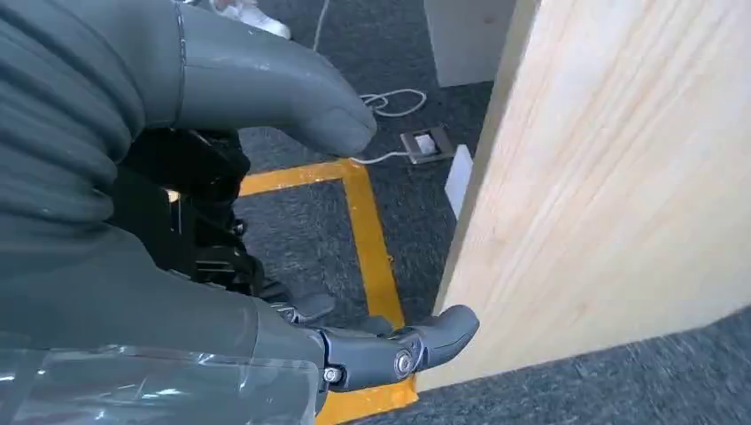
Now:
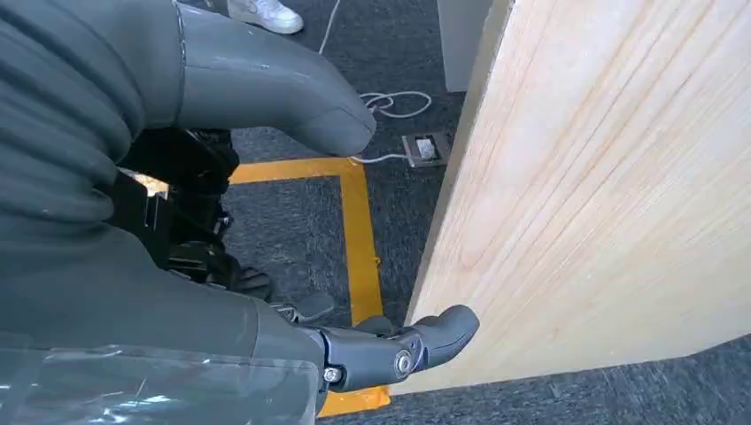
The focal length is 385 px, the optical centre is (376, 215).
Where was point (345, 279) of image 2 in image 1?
[360, 280]
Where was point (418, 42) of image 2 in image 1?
[406, 42]
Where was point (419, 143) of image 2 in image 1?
[418, 140]
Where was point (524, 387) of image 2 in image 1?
[551, 370]
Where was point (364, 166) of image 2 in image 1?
[366, 167]
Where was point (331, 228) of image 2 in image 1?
[340, 231]
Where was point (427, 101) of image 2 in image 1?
[421, 98]
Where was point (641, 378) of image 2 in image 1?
[666, 350]
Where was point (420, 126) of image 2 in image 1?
[416, 123]
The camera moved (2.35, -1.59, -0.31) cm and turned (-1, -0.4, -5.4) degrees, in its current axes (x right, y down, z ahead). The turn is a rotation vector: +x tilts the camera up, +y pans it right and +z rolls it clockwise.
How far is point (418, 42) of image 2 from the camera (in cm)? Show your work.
Match in image 1: (406, 42)
Lens distortion: small
Without the rotation = (406, 42) rotated by (1, 0.4, 5.4) degrees = (426, 38)
Parallax in x = 426 - 418 = 8 px, too small to triangulate
Estimated depth ≈ 121.9 cm
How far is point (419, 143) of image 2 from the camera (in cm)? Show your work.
Match in image 1: (418, 140)
Lens distortion: small
Without the rotation = (418, 140) rotated by (1, 0.4, 5.4) degrees = (428, 137)
Parallax in x = 428 - 419 = 9 px, too small to triangulate
Estimated depth ≈ 97.7 cm
